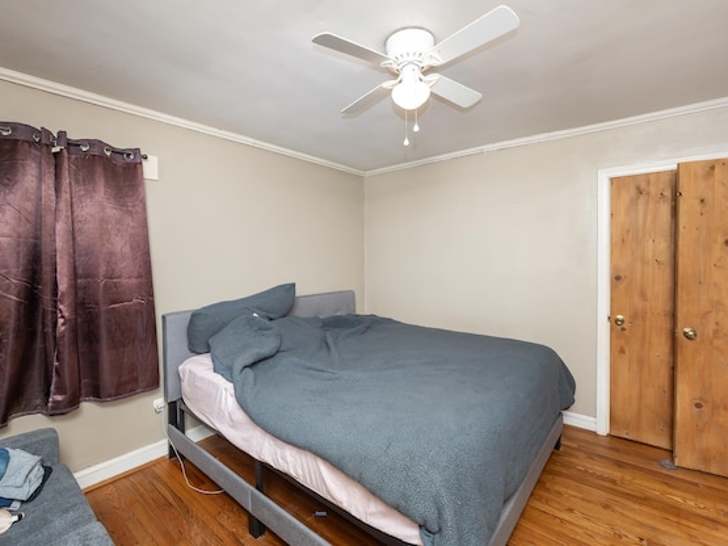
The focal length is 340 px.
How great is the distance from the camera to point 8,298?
1843mm

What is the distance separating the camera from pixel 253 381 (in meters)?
1.94

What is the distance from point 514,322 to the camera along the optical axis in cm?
333

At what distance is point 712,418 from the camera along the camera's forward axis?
2418 mm

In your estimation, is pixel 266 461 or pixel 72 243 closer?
pixel 266 461

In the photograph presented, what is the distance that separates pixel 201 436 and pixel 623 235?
3.77 meters

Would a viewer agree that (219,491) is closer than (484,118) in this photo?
Yes

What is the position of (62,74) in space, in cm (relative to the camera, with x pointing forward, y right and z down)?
(193, -175, -115)

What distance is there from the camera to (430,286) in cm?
386

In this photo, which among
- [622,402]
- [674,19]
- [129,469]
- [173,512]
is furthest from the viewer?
[622,402]

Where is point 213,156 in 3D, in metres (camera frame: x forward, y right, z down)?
(2.85, -1.27, -0.97)

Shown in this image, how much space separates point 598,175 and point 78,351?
13.2ft

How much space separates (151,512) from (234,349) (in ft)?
3.35

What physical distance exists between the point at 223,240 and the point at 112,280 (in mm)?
908

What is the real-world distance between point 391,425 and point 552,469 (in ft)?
5.69

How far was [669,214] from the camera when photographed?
2.68 m

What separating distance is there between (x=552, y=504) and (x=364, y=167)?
354cm

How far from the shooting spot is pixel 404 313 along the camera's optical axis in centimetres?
411

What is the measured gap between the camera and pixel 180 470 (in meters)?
2.39

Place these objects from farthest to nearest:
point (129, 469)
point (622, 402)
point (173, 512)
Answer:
1. point (622, 402)
2. point (129, 469)
3. point (173, 512)

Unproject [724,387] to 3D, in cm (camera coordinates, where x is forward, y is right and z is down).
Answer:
(238, 238, 76)

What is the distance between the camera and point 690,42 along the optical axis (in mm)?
1782

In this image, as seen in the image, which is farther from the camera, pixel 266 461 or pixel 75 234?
pixel 75 234
